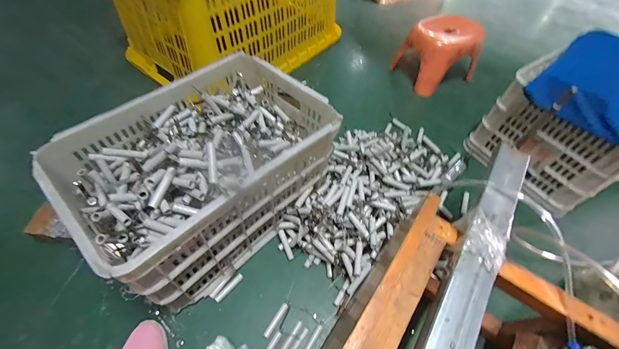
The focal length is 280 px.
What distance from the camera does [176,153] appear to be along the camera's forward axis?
20.38 inches

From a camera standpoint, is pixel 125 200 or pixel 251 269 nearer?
pixel 125 200

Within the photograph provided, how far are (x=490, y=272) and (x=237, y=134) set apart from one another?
0.551 m

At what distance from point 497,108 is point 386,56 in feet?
2.028

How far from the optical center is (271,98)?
78.5 centimetres

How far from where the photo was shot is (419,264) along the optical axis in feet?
1.525

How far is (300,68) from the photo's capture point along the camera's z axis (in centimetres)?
121.8

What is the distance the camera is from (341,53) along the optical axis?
50.45 inches

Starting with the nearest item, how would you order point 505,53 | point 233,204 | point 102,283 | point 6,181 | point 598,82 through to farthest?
1. point 233,204
2. point 102,283
3. point 598,82
4. point 6,181
5. point 505,53

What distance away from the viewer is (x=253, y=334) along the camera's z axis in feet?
2.034

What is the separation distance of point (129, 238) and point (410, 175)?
71.3 cm

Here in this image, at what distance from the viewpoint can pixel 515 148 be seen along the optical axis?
1.877 ft

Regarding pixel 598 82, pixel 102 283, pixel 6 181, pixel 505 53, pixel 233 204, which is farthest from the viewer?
pixel 505 53

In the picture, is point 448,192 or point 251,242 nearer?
point 251,242

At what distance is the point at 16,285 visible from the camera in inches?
25.69

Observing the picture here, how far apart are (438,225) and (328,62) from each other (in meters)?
0.948

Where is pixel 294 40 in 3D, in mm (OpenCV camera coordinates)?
(-62, -545, 1155)

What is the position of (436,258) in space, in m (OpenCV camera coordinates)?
(0.210, 0.140, 0.474)

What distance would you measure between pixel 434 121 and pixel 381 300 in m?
0.887

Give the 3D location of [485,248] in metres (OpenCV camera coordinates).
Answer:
(0.272, 0.115, 0.443)

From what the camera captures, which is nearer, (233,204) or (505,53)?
(233,204)

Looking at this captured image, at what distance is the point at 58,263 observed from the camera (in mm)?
672

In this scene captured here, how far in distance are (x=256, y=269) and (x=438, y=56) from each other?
978 mm
